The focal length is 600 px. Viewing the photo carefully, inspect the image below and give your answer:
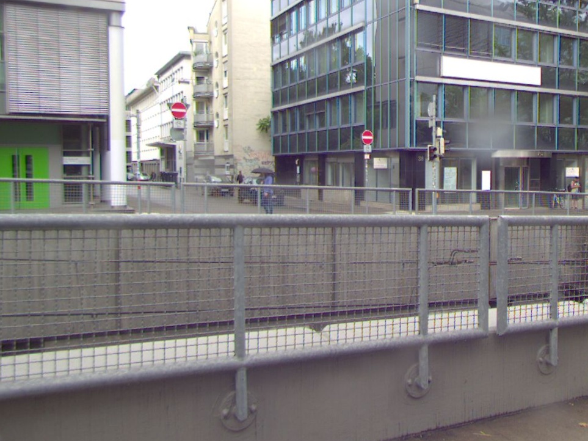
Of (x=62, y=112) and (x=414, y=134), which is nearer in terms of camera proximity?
(x=62, y=112)

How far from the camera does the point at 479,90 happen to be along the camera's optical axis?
29.0 meters

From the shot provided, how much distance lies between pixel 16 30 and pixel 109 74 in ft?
9.86

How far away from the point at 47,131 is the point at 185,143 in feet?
169

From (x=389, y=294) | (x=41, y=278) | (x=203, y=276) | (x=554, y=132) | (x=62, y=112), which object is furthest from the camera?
(x=554, y=132)

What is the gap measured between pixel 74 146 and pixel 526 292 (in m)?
16.7

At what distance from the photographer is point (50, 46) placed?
21.0 meters

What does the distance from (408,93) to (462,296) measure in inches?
600

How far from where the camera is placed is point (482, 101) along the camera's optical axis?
28.9 m

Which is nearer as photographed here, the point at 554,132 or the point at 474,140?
the point at 474,140

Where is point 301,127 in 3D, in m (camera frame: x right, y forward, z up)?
(0.56, 37.77, 5.60)

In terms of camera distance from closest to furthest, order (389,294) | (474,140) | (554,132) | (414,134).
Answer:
(389,294)
(414,134)
(474,140)
(554,132)

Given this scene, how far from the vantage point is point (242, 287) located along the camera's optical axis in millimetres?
11262

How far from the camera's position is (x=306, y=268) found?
11.8 metres

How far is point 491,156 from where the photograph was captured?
3010 cm

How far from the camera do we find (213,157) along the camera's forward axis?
60.0 m

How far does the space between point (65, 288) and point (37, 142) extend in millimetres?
13935

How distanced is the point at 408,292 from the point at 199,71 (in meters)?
52.3

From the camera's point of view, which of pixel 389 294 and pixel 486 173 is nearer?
pixel 389 294

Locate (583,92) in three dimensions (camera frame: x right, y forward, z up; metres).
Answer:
(16.12, 31.46, 6.83)

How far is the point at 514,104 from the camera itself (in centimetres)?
3621

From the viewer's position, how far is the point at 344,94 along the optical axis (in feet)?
114

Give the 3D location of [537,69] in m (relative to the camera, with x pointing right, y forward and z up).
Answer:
(12.55, 29.49, 7.51)
